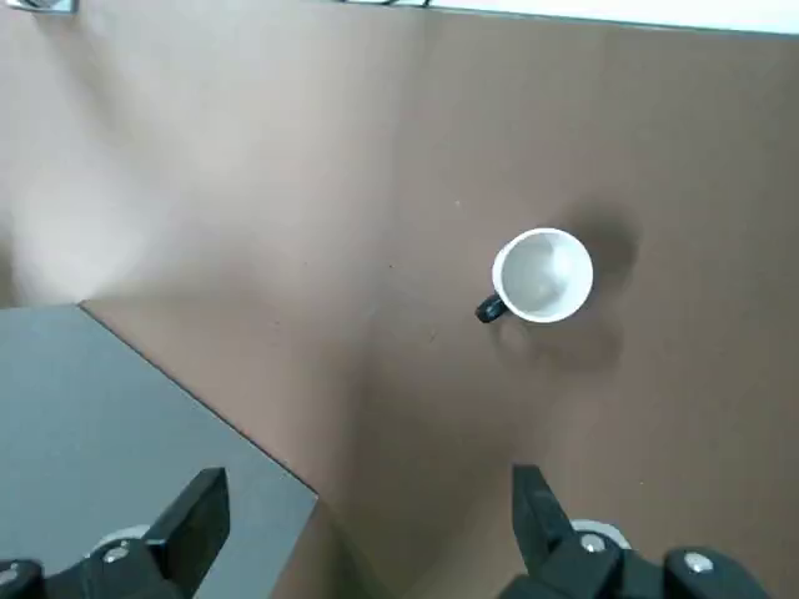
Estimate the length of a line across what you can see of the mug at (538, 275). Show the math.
Physical size ~ 10.1 cm
Endpoints: (492, 275), (592, 275)
Size in the image = 592 - 492 = 100 px
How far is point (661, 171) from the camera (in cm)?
54.8
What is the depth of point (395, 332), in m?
0.59
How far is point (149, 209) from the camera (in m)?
0.60
